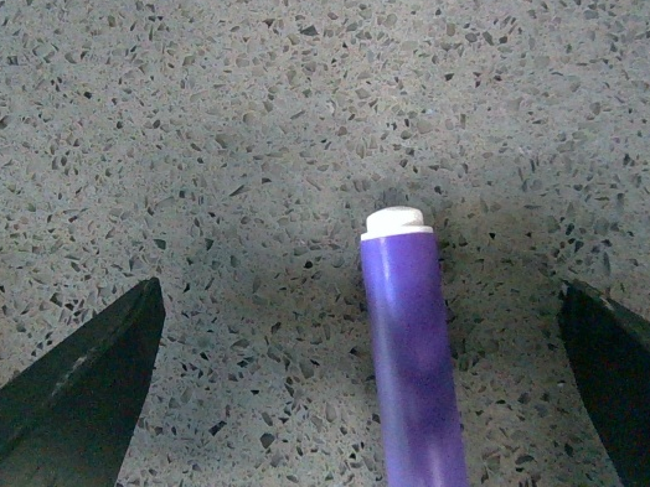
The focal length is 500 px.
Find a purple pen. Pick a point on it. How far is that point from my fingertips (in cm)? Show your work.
Where the fingertips would meet: pixel (354, 300), depth ≈ 10.2 cm
Purple pen: pixel (411, 363), depth ≈ 9.3 cm
Forward = object depth - fingertip depth = 9.3 - 10.2 = -0.9 cm
Right of the fingertips ≈ 1.0 cm
Down from the fingertips ≈ 1.0 cm
Distance = √(forward² + right² + down²) = √((-0.9)² + 1.0² + 1.0²) = 1.7 cm
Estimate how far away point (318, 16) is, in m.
0.12
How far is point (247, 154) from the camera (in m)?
0.12
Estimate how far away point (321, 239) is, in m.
0.11
